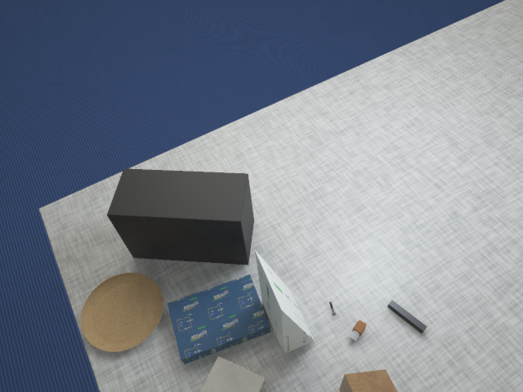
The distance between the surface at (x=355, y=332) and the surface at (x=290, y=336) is 127 millimeters.
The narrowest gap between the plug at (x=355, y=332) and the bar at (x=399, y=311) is 54 millimeters.
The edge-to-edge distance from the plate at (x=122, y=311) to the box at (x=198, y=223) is 35 millimeters.
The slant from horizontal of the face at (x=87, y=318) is 24°.
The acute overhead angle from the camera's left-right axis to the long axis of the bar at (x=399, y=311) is 45°.
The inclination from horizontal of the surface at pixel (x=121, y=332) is 0°.
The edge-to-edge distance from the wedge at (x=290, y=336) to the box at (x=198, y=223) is 78 millimeters.
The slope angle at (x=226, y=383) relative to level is 0°.
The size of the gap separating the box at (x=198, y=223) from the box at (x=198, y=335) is 31 millimeters.
